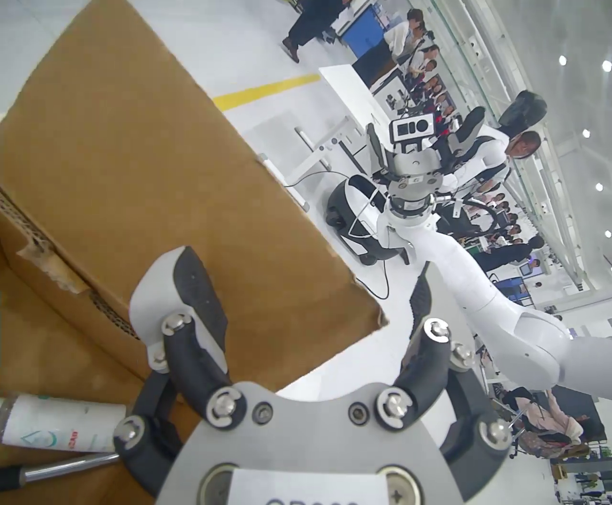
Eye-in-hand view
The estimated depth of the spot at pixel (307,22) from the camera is 9.1 feet.
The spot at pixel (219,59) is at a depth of 6.1 feet.
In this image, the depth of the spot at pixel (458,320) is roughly 0.3 feet.
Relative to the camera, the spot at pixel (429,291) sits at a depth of 0.3 feet.
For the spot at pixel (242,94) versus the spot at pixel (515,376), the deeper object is the spot at pixel (242,94).
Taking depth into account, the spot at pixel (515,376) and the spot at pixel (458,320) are 1.7 feet apart.
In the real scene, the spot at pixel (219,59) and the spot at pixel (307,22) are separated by 5.9 feet, point to point.
